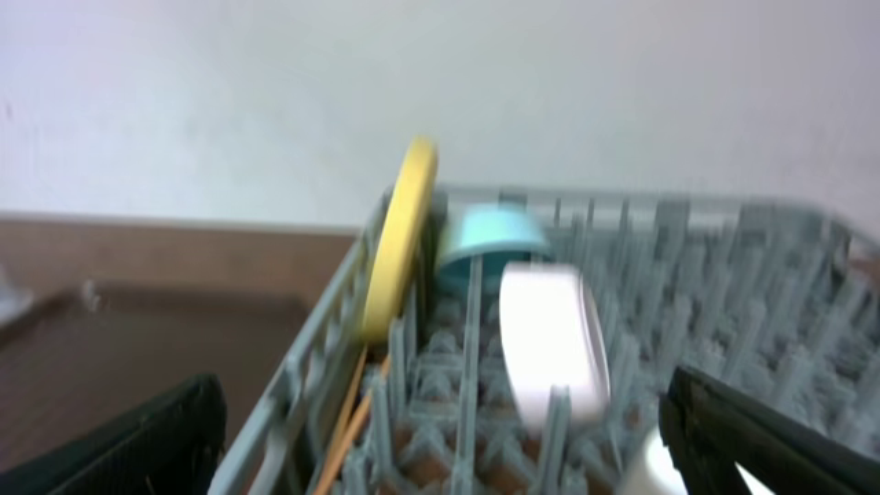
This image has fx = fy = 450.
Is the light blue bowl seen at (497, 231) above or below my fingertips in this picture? Above.
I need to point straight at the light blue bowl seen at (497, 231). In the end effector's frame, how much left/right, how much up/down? 51 mm right and 79 mm down.
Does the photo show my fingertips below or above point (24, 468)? Above.
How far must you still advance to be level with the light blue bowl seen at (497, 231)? 287 mm.
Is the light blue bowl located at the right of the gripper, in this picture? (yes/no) Yes.
